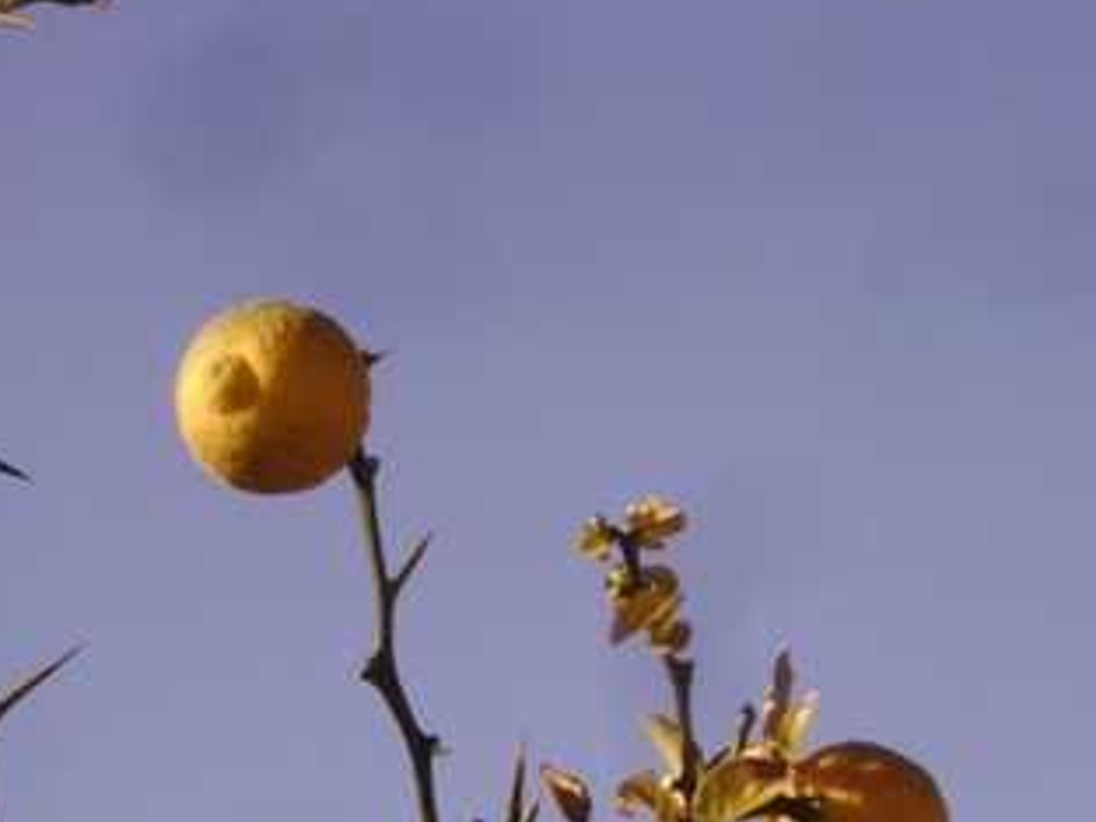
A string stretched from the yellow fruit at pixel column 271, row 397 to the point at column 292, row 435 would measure 0.9cm.
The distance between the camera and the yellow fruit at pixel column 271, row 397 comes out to 73.1cm.
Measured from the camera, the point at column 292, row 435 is 73.2cm away.
